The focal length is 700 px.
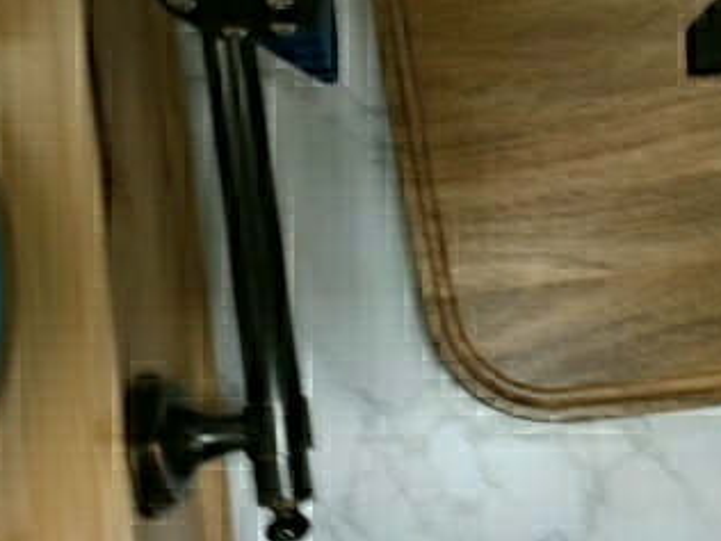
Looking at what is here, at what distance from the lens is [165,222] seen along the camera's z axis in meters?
0.313

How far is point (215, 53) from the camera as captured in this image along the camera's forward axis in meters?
0.279

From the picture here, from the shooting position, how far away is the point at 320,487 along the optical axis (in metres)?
0.341

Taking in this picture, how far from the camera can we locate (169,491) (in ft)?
0.810

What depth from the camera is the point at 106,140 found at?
257mm

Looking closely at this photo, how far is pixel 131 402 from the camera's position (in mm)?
242

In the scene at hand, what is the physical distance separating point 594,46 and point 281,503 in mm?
259

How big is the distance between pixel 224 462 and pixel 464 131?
198mm

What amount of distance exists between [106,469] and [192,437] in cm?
4.1

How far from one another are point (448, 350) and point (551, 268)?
6.3cm

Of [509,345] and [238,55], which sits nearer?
[238,55]

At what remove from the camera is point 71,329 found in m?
0.223

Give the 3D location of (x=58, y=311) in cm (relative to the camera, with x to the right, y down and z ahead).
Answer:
(-9.5, 1.3, 22.4)

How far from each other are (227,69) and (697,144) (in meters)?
0.223

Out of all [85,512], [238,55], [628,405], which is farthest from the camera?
[628,405]

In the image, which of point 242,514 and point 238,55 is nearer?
point 238,55

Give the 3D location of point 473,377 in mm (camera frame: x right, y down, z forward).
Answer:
(52, 50, 327)

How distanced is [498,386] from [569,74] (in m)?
0.157

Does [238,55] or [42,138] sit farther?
[238,55]

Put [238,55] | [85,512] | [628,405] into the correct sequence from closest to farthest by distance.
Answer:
[85,512]
[238,55]
[628,405]

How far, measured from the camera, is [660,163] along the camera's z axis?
13.26 inches

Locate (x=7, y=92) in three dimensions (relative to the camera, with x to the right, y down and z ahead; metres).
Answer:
(-0.118, -0.059, 0.237)

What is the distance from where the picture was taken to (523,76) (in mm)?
348
